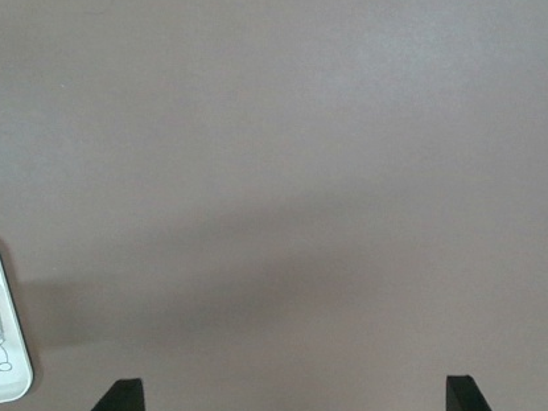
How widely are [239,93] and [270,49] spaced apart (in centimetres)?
6.1

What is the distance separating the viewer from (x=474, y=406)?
0.406 ft

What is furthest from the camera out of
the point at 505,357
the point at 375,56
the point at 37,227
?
the point at 37,227

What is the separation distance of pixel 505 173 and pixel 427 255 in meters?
0.133

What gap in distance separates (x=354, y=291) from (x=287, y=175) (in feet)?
0.536

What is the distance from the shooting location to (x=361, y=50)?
0.571 metres

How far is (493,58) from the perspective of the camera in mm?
551

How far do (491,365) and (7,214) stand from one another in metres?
0.627

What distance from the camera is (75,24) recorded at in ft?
2.006

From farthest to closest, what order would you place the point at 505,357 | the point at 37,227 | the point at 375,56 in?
the point at 37,227 → the point at 505,357 → the point at 375,56

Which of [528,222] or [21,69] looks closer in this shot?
[528,222]

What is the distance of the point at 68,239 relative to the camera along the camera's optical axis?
65.7 centimetres

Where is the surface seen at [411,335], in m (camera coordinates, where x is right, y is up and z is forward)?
(0.170, -0.160, 0.618)

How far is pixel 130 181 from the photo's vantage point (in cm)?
63.4

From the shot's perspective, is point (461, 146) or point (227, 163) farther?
point (227, 163)

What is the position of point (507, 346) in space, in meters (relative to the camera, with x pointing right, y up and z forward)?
(0.288, -0.175, 0.603)

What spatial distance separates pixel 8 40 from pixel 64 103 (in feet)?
0.312

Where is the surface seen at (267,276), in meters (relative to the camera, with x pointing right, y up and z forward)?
(-0.007, -0.087, 0.630)

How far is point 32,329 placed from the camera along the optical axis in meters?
0.684

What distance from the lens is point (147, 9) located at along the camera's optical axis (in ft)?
1.959

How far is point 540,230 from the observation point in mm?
575

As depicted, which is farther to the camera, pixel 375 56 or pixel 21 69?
pixel 21 69

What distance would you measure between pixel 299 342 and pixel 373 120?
0.287 m
